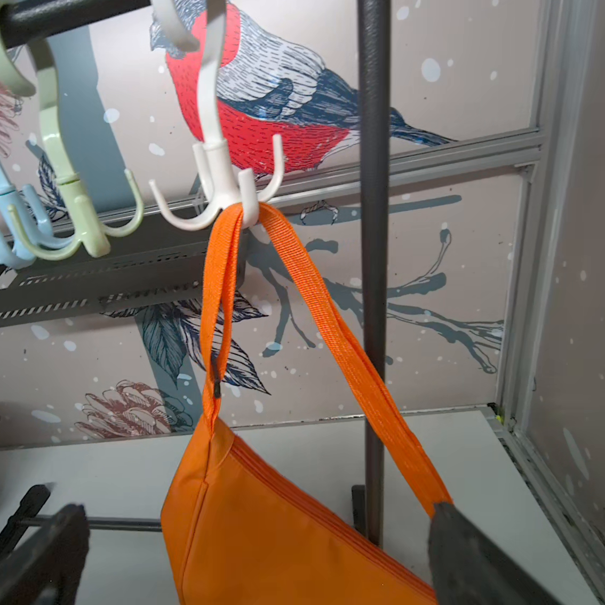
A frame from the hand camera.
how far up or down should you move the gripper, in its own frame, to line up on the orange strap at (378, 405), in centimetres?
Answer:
down: 5.5
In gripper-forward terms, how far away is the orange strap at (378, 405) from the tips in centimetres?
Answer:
11.1
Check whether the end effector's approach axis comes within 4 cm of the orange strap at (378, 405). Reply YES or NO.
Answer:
NO
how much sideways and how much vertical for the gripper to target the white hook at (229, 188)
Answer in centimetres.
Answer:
left: 1.8 and up: 5.6
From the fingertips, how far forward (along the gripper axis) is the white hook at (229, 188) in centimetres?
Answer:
16.1
